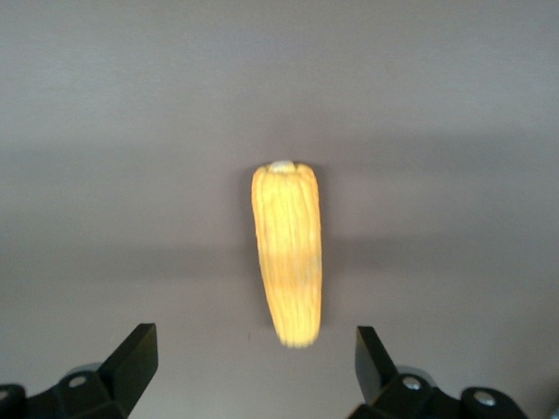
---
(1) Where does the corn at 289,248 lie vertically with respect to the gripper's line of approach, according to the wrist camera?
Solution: 0.022 meters up
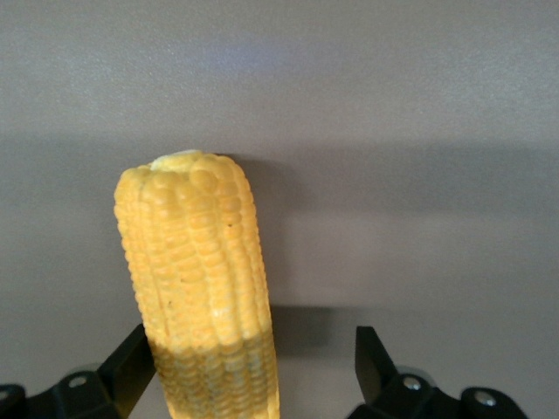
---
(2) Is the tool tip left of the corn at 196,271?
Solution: no
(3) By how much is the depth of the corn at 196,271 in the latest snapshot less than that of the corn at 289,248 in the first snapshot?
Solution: 0.137 meters
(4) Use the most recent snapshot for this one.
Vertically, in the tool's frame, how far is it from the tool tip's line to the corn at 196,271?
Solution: 0.046 meters up
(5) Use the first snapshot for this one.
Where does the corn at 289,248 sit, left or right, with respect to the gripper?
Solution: right
